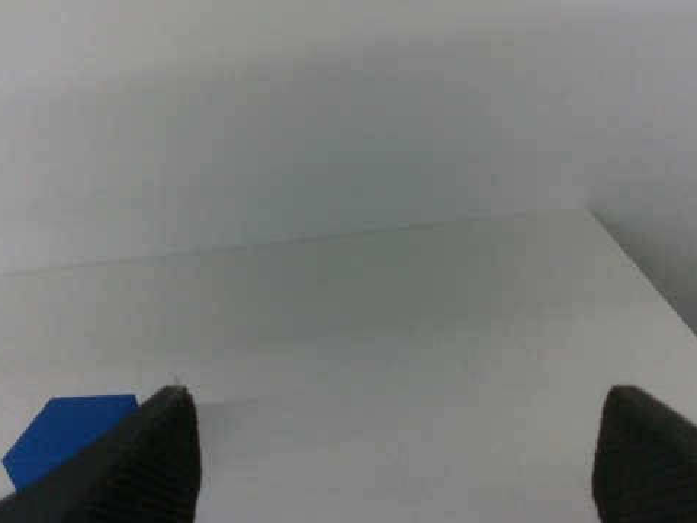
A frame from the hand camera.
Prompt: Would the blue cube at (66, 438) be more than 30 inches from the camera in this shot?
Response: No.

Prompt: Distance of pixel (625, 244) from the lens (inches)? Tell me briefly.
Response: Measured from the camera, pixel (625, 244) is 26.0 inches away.

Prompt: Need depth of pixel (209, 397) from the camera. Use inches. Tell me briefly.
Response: The camera depth at pixel (209, 397) is 17.3 inches.

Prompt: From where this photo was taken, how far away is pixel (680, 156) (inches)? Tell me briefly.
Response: The camera sees pixel (680, 156) at a depth of 24.4 inches.

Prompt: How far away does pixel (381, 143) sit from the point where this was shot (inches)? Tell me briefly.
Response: Pixel (381, 143) is at a depth of 24.0 inches.

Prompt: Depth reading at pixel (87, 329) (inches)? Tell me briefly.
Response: The distance between the lens and pixel (87, 329) is 21.8 inches.

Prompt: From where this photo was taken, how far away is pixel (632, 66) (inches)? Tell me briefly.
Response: The depth of pixel (632, 66) is 22.9 inches.

